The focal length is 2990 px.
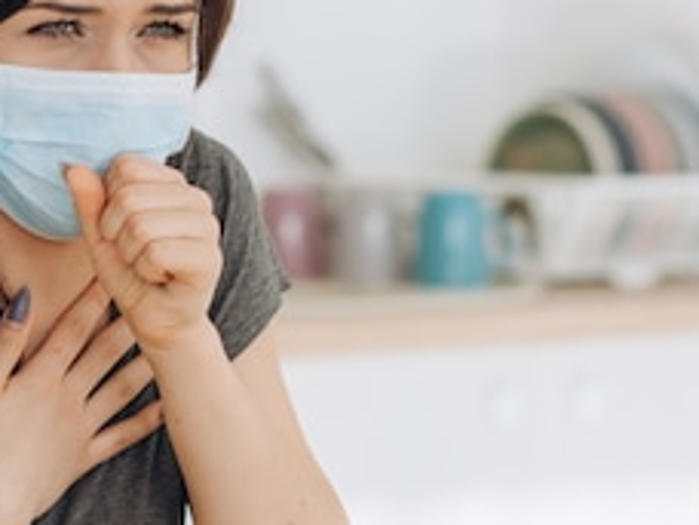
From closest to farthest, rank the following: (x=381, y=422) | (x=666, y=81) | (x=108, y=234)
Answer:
(x=108, y=234)
(x=381, y=422)
(x=666, y=81)

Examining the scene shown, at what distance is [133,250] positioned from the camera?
1.88 m

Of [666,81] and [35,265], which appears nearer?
[35,265]

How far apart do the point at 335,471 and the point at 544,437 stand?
0.34 metres

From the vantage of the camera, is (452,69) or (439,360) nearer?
(439,360)

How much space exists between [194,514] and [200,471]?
4 centimetres

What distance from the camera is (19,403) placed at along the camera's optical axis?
6.35 feet

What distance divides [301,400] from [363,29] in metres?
0.94

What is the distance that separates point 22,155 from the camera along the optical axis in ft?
6.32

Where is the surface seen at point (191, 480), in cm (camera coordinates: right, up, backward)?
(-11, -15, -200)

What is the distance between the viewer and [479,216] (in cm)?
389

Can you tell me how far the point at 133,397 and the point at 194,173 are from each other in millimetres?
224

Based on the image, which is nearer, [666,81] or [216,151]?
[216,151]

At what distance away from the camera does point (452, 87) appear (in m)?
4.36

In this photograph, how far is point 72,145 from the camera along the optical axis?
6.31ft

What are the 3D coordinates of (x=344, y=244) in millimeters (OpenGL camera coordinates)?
(-6, 25, -4023)

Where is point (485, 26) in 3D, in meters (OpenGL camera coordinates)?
(0.20, 0.34, -4.40)

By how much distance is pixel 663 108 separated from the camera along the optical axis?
4.11 m

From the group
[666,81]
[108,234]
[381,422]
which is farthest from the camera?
[666,81]

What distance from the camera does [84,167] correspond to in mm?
1911

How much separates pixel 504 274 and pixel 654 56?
0.45 m

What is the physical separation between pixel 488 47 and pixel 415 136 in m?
0.19

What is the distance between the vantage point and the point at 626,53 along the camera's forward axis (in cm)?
422
